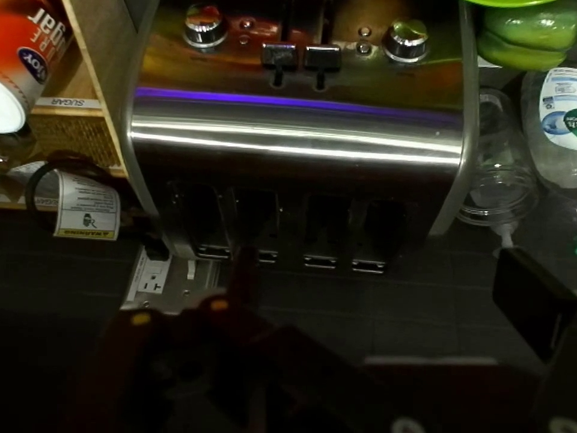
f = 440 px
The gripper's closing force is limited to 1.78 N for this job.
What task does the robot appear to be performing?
The robot appears to be reaching toward a kitchen appliance on a counter, possibly to operate it.

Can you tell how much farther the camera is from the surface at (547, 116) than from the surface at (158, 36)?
66 mm.

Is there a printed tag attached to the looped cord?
Yes, there is.

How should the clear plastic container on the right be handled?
It should be gripped gently so that its thin walls are not crushed.

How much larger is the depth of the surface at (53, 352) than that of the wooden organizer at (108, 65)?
81 mm.

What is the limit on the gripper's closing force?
The gripper's closing force is limited to 1.78 N.

